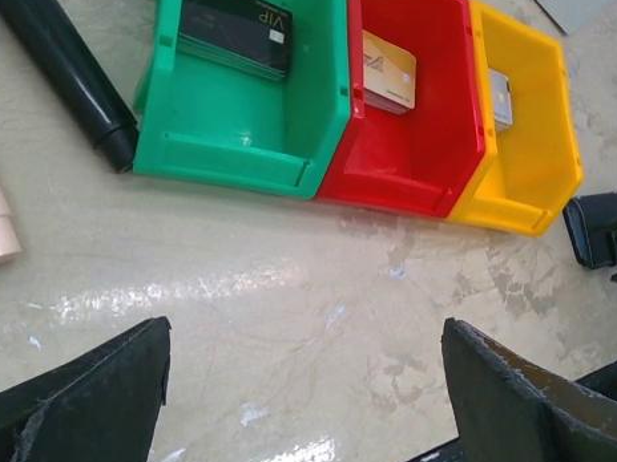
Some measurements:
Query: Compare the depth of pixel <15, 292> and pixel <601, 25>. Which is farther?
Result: pixel <601, 25>
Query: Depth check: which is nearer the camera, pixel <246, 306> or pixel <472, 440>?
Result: pixel <472, 440>
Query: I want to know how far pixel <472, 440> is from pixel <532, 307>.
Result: 41.0 centimeters
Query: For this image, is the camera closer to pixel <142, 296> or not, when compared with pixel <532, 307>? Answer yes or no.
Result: yes
